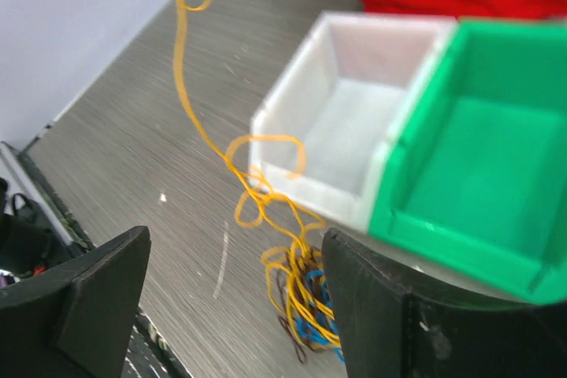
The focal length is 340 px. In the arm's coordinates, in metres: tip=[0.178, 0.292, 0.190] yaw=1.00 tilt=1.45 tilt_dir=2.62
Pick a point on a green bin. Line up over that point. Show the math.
Green bin: pixel (476, 205)
Where the gripper would land: (311, 313)
Gap right in the image: about 0.143 m
Gap up in the image: about 0.074 m
Image right, in the arm's axes = (cos(yaw), sin(yaw)) = (cos(1.00), sin(1.00)) = (0.540, 0.841)
Image up, in the arm's axes = (-sin(yaw), cos(yaw)) = (-0.841, 0.540)
Move = gap right * image right + gap up * image up = 0.143 * (0.540, 0.841) + 0.074 * (-0.841, 0.540) = (0.015, 0.160) m
New position = tip + move = (0.178, 0.292) + (0.015, 0.160) = (0.193, 0.452) m
Length of the move = sqrt(0.015^2 + 0.160^2) = 0.161 m
Already lined up (within 0.02 m)? 0.161 >= 0.02, so no
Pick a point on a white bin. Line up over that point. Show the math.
White bin: pixel (342, 98)
Where the gripper would land: (311, 313)
Gap right in the image: about 0.061 m
Gap up in the image: about 0.223 m
Image right, in the arm's axes = (cos(yaw), sin(yaw)) = (cos(1.00), sin(1.00)) = (0.540, 0.841)
Image up, in the arm's axes = (-sin(yaw), cos(yaw)) = (-0.841, 0.540)
Move = gap right * image right + gap up * image up = 0.061 * (0.540, 0.841) + 0.223 * (-0.841, 0.540) = (-0.155, 0.172) m
New position = tip + move = (0.178, 0.292) + (-0.155, 0.172) = (0.023, 0.464) m
Length of the move = sqrt((-0.155)^2 + 0.172^2) = 0.232 m
Already lined up (within 0.02 m)? 0.232 >= 0.02, so no
